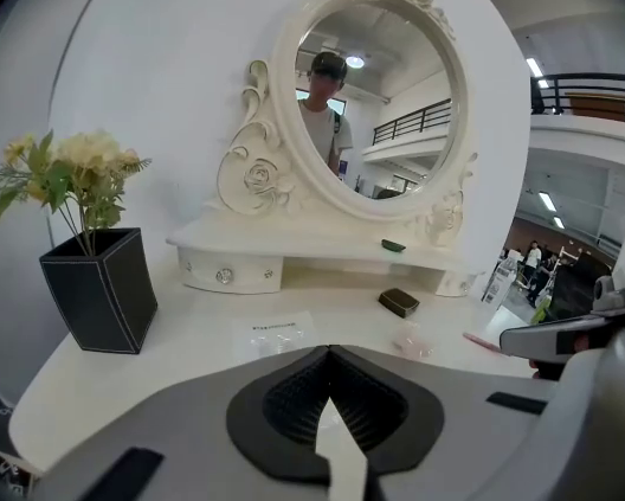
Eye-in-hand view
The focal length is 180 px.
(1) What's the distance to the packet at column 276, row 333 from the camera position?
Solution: 218 mm
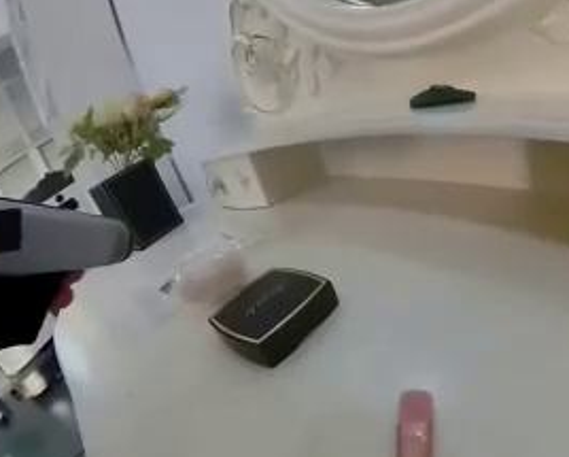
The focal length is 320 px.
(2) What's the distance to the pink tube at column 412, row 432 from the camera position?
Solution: 98 mm
